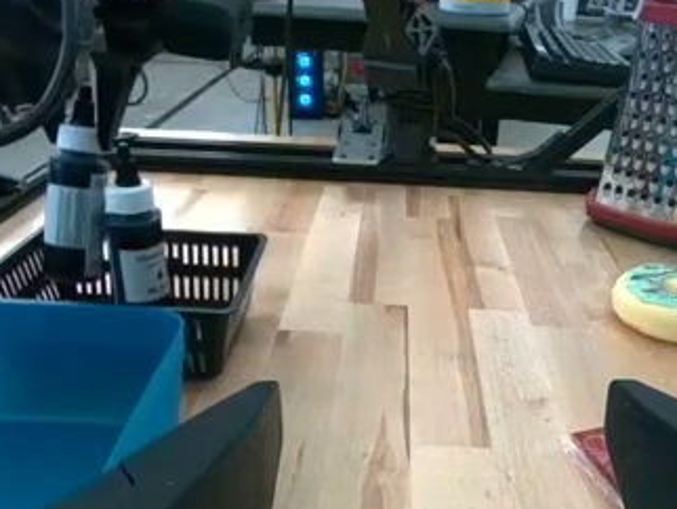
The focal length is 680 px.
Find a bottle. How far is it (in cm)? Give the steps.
Location: (135, 234)
Opposite edges: (105, 228), (160, 222)
Size in pixels = √((160 − 105)² + (228 − 222)²) = 55 px
Real size ≈ 3.2 cm
Distance = focal length × real size ÷ size in pixels = 680 × 3.2 ÷ 55 = 39.6 cm
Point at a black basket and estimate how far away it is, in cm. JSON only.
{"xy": [215, 257], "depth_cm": 46.4}
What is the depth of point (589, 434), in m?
0.36
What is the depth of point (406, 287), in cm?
52.3
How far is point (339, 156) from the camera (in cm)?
76.0
